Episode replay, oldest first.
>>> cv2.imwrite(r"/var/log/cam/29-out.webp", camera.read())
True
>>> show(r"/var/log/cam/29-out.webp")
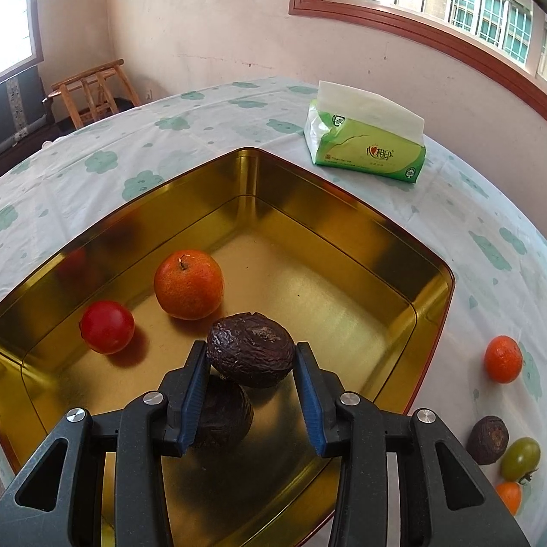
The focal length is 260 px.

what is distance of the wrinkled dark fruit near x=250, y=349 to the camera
0.103 m

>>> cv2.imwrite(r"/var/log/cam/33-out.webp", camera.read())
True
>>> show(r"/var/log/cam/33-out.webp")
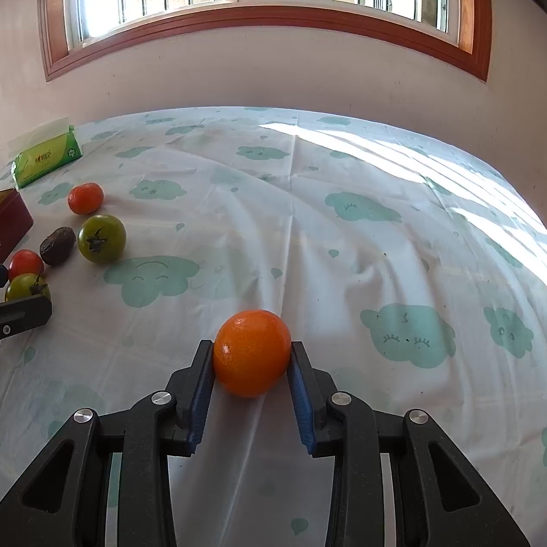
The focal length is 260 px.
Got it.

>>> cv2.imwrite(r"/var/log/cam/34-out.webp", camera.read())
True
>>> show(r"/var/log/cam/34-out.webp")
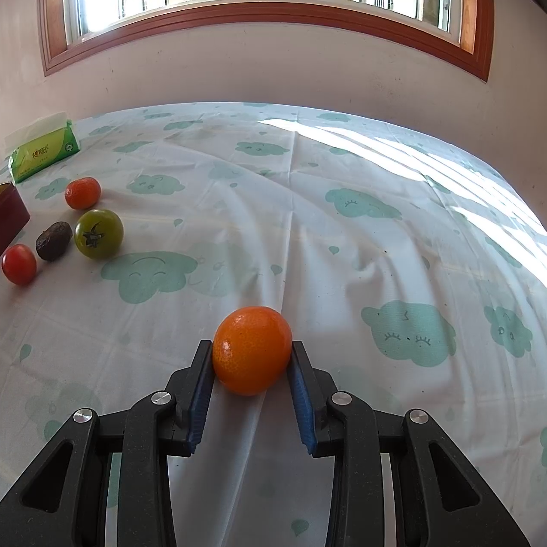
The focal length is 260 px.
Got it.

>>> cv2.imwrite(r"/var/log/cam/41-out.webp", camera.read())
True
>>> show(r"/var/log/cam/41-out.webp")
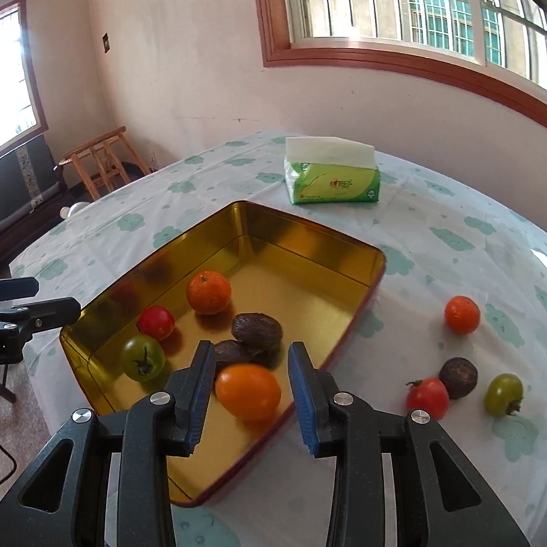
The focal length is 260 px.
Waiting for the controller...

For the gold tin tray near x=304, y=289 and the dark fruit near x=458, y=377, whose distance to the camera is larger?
The gold tin tray

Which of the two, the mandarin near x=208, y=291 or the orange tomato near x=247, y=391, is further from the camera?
The mandarin

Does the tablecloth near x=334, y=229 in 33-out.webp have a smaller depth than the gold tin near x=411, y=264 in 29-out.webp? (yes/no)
No

